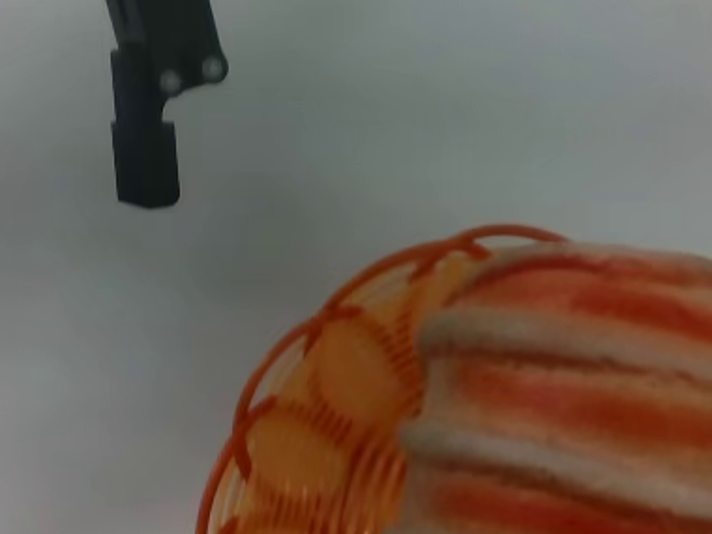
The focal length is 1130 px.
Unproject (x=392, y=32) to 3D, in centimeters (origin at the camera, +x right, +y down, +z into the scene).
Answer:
(1.2, -7.4, 35.9)

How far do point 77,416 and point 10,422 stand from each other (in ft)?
0.058

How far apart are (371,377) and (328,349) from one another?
0.76 inches

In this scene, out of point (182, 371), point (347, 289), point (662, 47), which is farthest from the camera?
point (662, 47)

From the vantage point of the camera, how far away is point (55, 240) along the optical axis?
1.055ft

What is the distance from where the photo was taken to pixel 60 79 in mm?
340

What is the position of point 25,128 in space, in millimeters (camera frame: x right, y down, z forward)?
(-98, -41, 333)

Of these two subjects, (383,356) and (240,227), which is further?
(240,227)

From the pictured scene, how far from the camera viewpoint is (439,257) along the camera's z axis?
0.283 meters

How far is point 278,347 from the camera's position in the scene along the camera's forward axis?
0.888 feet

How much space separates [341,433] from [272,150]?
94mm

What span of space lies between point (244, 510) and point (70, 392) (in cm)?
7.0

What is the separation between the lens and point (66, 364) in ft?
1.013

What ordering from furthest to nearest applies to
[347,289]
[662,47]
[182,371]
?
[662,47], [182,371], [347,289]

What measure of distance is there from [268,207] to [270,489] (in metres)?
0.092

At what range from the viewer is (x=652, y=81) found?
1.187 ft

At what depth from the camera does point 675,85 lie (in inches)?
14.27

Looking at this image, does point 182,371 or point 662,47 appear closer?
point 182,371

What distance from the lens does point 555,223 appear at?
340mm

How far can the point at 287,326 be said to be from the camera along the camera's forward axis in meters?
0.320

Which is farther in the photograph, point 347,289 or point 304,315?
point 304,315

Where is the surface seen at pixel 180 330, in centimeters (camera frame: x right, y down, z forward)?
(-4.9, 1.8, 31.6)

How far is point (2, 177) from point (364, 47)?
118 millimetres
